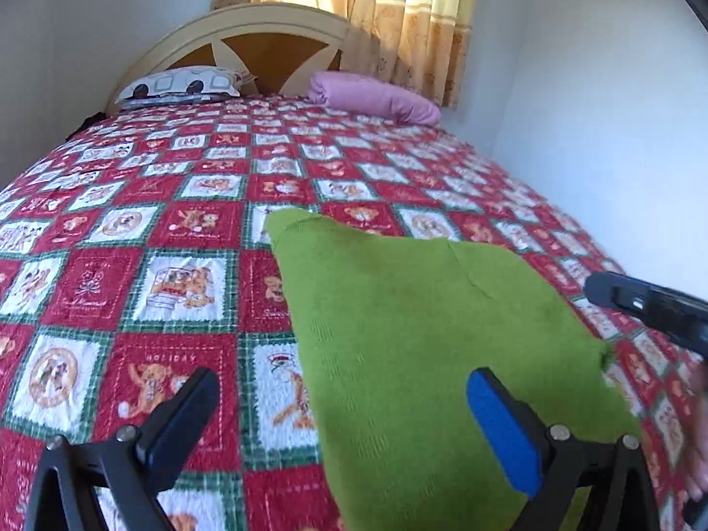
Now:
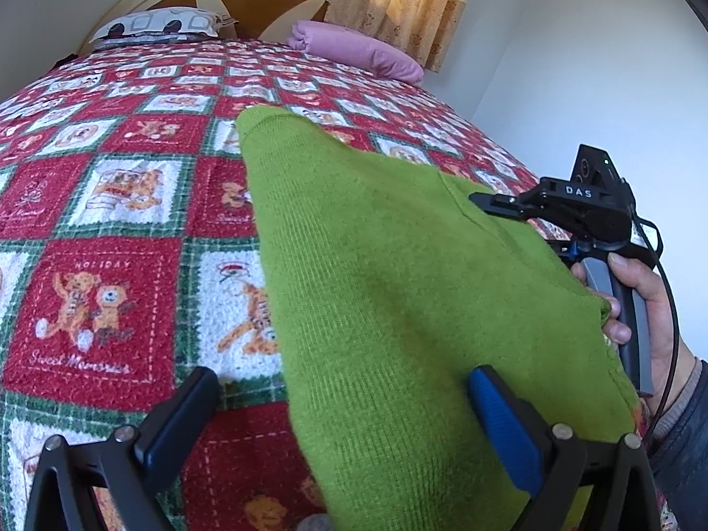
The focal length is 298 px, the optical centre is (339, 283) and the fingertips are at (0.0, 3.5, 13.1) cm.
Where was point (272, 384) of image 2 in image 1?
[316, 451]
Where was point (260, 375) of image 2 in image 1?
[307, 444]
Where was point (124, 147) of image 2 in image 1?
[171, 242]
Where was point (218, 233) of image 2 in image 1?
[266, 327]
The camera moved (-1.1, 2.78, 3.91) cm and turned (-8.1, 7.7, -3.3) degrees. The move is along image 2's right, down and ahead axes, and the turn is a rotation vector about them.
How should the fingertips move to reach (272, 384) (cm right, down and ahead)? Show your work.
Same point in image 1: (316, 451)
Lens distortion: too large to triangulate
Estimated depth: about 11.3 cm
Right of the camera: about -2.7 cm
Down from the camera: about 4.1 cm
From the fingertips = (right, down, depth) - fingertips = (-2.7, 4.1, 11.3) - (0.0, 3.5, 13.1) = (-2.7, 0.6, -1.8) cm
Between the fingers? maybe
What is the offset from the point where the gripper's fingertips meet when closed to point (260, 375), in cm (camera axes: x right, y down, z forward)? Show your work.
Same point in image 1: (307, 444)
Lens distortion: too large to triangulate
Estimated depth: about 11.4 cm
Right of the camera: about -3.2 cm
Down from the camera: about 3.7 cm
From the fingertips = (right, down, depth) - fingertips = (-3.2, 3.7, 11.4) - (0.0, 3.5, 13.1) = (-3.2, 0.2, -1.7) cm
Between the fingers? maybe
